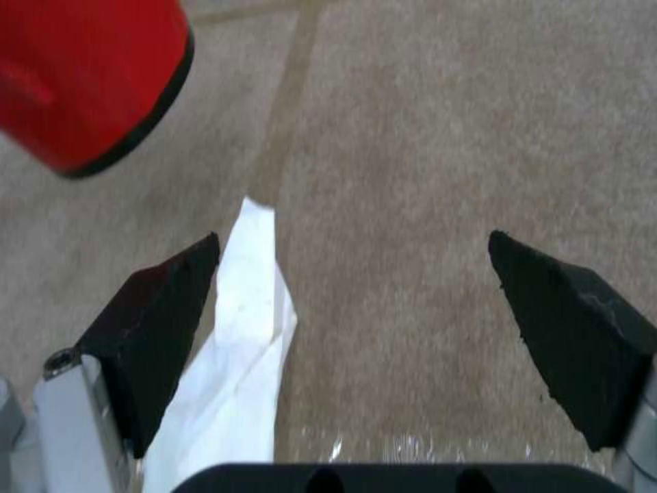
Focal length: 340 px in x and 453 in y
Please compute the straight-line distance between the spot at (x=243, y=66) and the spot at (x=439, y=242). [m] Use a full sentence.
=> The Euclidean distance from the spot at (x=243, y=66) to the spot at (x=439, y=242) measures 0.379 m.
Where in the image do you see the white paper, and how far from the camera (in m)? If something is missing from the image, reply None.
=> (x=239, y=357), 0.254 m
